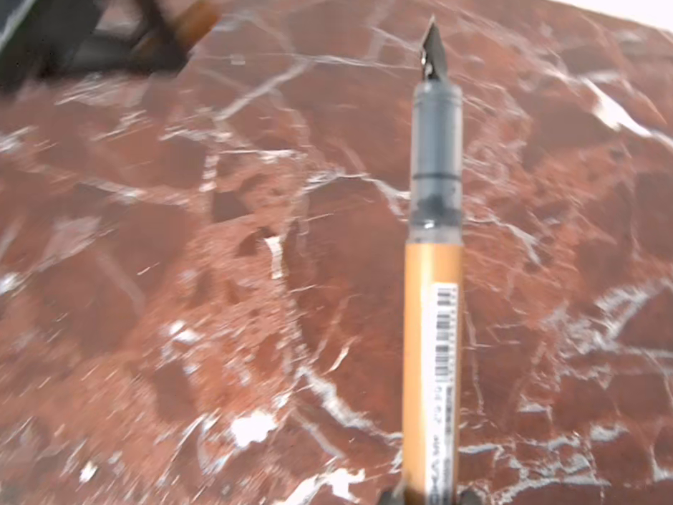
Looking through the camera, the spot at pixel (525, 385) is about 23.9 centimeters away.
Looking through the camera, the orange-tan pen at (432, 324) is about 8.5 centimeters away.
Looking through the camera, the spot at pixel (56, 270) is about 32.0 centimeters away.
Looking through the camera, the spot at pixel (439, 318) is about 8.5 centimeters away.
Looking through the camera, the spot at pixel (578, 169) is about 29.2 centimeters away.
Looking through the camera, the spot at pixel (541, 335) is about 24.9 centimeters away.
